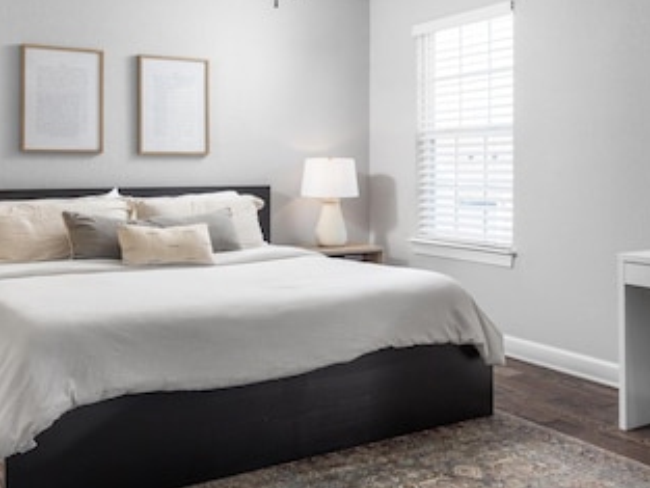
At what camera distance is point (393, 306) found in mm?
3294

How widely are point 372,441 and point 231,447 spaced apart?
0.67 meters

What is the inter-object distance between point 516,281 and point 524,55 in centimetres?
138

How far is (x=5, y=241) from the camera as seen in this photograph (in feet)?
13.2

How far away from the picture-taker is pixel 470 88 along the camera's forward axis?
5010 millimetres

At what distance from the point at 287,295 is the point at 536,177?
2.10m

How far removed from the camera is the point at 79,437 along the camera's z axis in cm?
260

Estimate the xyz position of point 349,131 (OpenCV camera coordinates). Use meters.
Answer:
(0.19, -0.87, 5.85)

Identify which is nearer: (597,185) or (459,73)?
(597,185)

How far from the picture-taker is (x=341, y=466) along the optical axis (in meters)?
3.07

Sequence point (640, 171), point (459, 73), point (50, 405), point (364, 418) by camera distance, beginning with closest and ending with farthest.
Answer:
point (50, 405) → point (364, 418) → point (640, 171) → point (459, 73)

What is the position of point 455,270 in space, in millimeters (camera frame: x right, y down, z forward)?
(879, 171, 5229)

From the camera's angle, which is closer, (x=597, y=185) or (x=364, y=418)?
(x=364, y=418)

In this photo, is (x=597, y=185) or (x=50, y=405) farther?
(x=597, y=185)

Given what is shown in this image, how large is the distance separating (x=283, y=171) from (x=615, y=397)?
2697mm

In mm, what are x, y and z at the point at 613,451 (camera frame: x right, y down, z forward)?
(1183, 843, 3288)

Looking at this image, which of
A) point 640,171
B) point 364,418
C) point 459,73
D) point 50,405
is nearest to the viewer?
point 50,405

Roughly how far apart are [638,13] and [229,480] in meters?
3.02

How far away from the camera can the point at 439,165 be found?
534cm

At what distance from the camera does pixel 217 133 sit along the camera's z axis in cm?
524

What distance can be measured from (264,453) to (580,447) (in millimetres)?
1330

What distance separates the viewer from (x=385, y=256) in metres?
5.86

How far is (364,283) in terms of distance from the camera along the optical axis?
3.40 metres
